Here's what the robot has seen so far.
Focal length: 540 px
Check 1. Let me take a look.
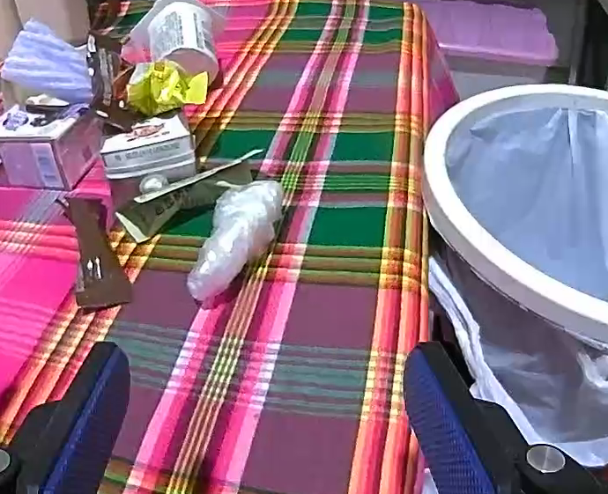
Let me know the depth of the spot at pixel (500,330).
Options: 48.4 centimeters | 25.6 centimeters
25.6 centimeters

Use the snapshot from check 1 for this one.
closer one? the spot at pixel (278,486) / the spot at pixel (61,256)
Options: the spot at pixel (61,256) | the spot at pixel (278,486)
the spot at pixel (278,486)

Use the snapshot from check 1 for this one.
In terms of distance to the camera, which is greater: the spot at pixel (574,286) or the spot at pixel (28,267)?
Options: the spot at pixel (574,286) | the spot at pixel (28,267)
the spot at pixel (574,286)

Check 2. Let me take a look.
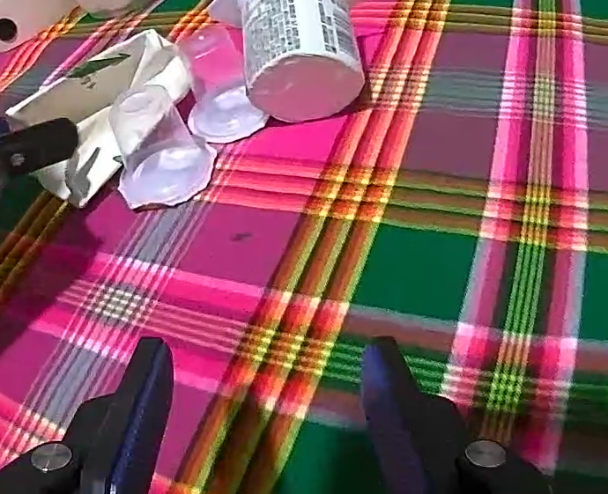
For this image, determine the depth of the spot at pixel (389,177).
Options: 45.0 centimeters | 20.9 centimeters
20.9 centimeters

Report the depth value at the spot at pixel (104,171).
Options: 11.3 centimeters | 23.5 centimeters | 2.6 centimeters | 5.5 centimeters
23.5 centimeters

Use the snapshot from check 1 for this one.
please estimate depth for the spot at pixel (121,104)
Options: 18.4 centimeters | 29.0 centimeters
29.0 centimeters

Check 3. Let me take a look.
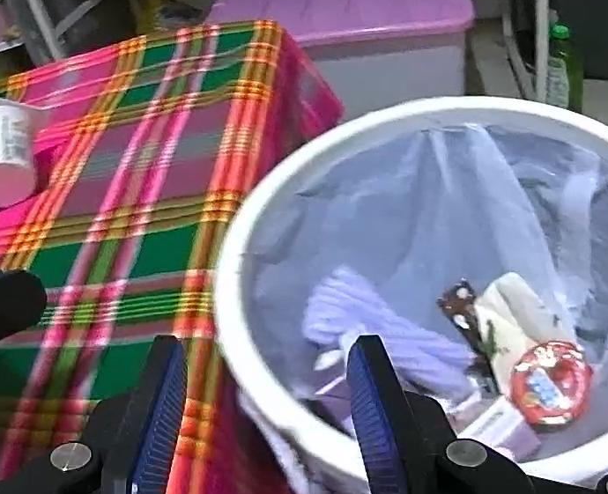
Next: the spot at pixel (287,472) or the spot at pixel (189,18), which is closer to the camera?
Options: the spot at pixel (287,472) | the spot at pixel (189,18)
the spot at pixel (287,472)

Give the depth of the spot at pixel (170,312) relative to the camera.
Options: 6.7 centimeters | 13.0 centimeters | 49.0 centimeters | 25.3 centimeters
25.3 centimeters

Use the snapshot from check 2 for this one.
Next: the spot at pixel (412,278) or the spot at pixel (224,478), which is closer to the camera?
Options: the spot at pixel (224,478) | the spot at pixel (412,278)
the spot at pixel (224,478)

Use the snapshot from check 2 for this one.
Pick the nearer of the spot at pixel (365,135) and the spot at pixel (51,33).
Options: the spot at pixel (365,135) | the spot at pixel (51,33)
the spot at pixel (365,135)

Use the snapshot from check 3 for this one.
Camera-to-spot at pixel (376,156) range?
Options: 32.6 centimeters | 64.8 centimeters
32.6 centimeters

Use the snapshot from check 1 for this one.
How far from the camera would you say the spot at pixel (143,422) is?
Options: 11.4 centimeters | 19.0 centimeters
19.0 centimeters

